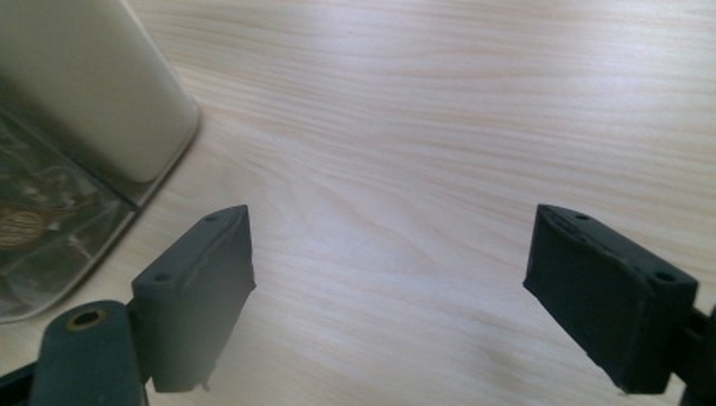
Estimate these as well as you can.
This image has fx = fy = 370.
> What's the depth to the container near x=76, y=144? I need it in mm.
Maybe 152 millimetres.
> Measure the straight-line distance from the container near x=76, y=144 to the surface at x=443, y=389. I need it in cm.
Approximately 17 centimetres.
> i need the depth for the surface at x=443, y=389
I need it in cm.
It's 13 centimetres away.
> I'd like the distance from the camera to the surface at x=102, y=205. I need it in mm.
I'd say 165 millimetres.
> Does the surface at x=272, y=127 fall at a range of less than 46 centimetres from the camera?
Yep
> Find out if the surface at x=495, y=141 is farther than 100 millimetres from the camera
Yep
